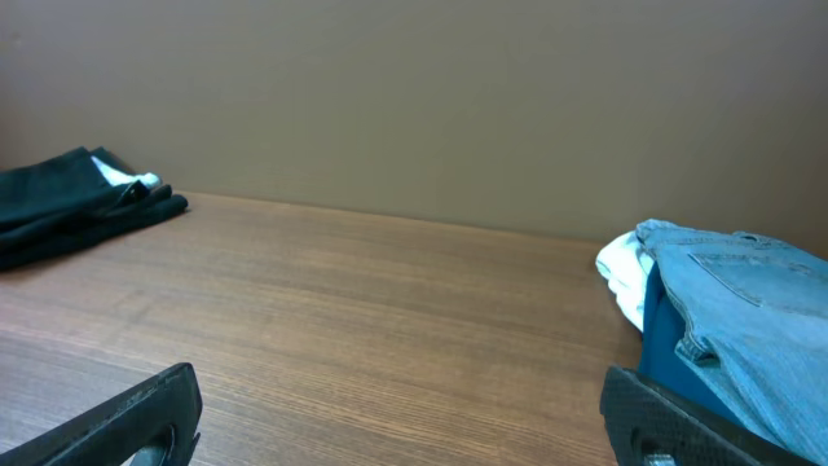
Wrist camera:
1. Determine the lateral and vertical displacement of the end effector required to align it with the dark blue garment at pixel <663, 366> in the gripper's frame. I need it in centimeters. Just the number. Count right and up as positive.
[20.8, -17.4]
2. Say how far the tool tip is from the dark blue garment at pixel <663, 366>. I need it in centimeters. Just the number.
33.6
